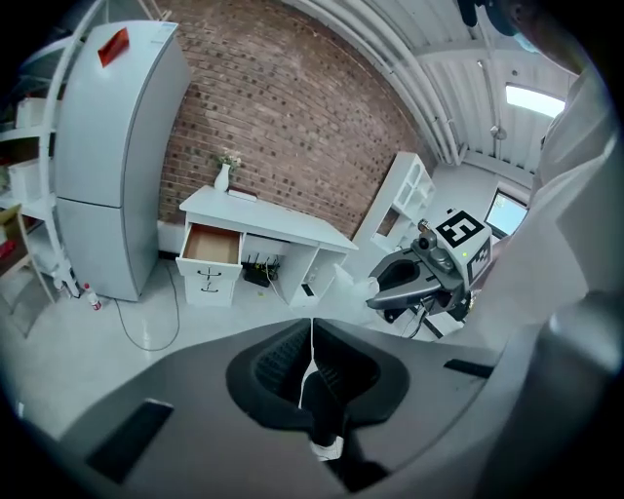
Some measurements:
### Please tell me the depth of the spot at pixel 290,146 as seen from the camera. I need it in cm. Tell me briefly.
The estimated depth of the spot at pixel 290,146 from the camera is 116.9 centimeters.

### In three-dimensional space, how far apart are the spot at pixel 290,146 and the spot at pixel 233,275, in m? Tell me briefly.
The distance from the spot at pixel 290,146 to the spot at pixel 233,275 is 1.167 meters.

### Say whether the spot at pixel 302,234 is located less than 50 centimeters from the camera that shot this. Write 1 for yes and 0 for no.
0

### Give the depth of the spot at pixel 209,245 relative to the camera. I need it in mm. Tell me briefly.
Looking through the camera, the spot at pixel 209,245 is about 805 millimeters away.

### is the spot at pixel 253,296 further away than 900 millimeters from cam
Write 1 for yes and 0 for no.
1

